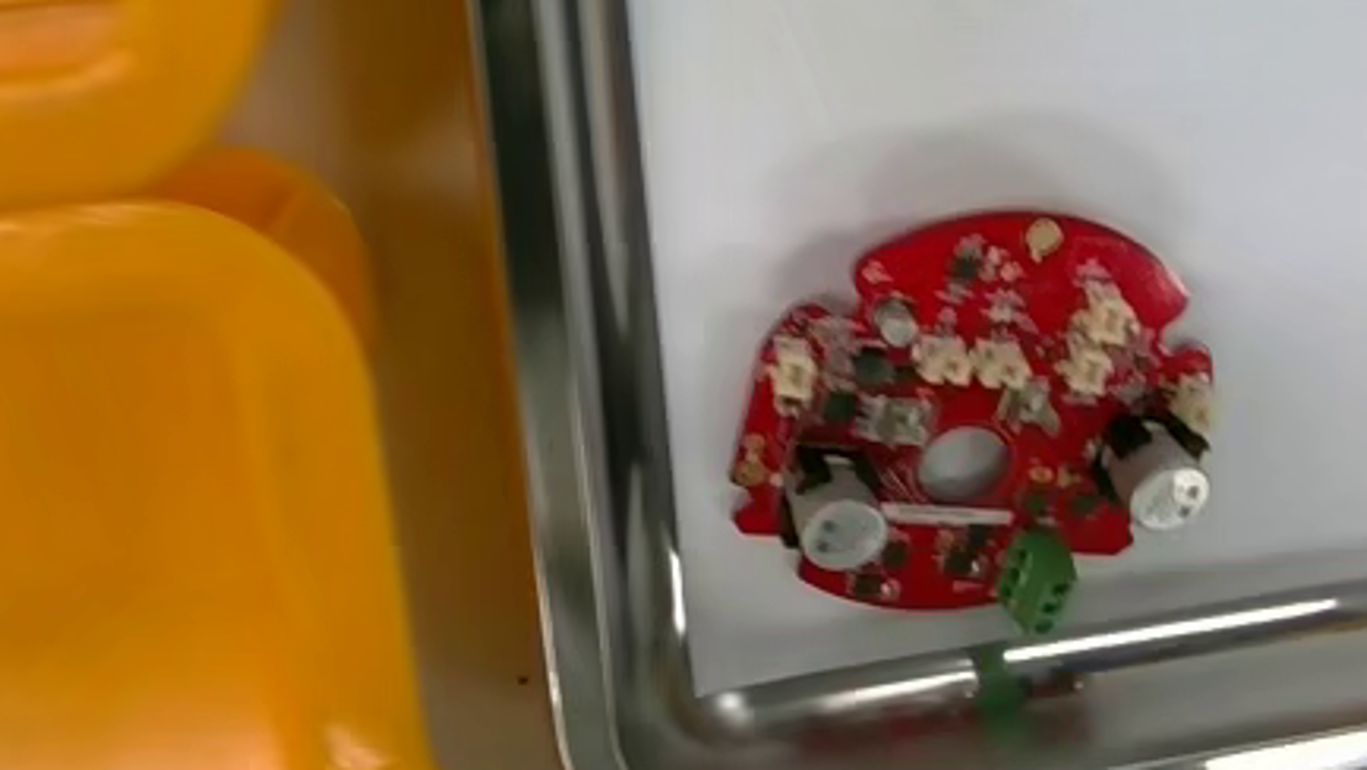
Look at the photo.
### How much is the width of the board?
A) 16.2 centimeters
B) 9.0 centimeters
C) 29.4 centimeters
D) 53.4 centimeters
B)

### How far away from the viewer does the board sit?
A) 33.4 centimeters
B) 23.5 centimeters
B)

